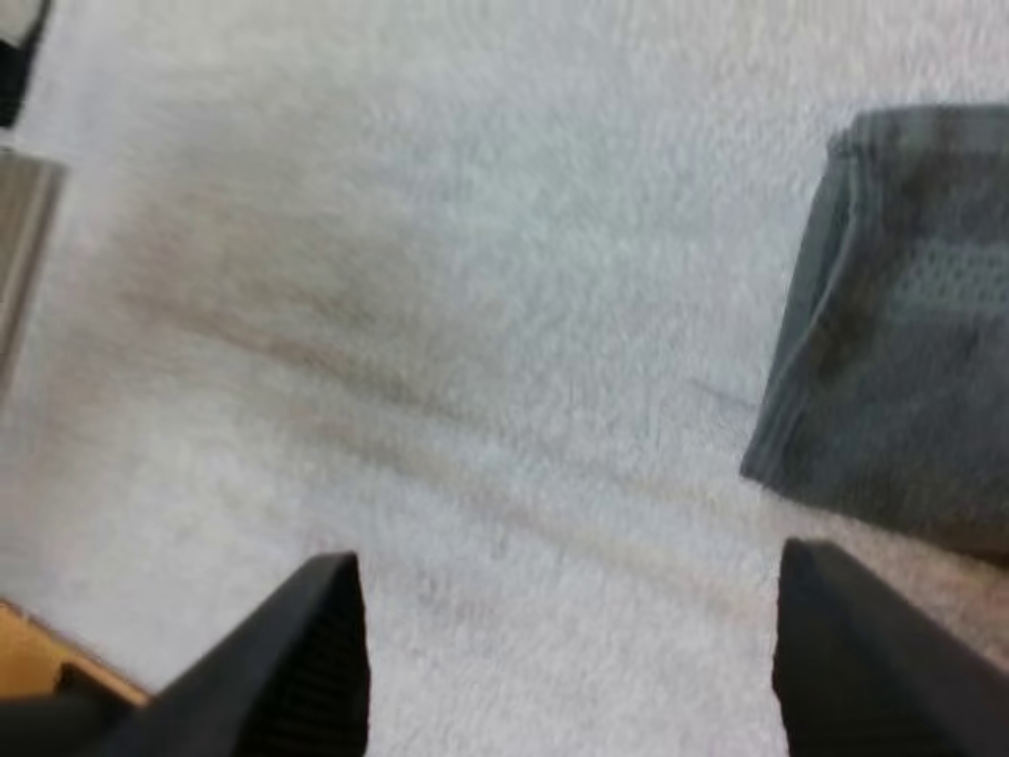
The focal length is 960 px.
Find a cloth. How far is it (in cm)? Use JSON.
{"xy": [885, 425], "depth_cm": 33.0}
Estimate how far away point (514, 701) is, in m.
0.389
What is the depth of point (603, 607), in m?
0.377
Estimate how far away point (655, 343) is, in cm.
38.2
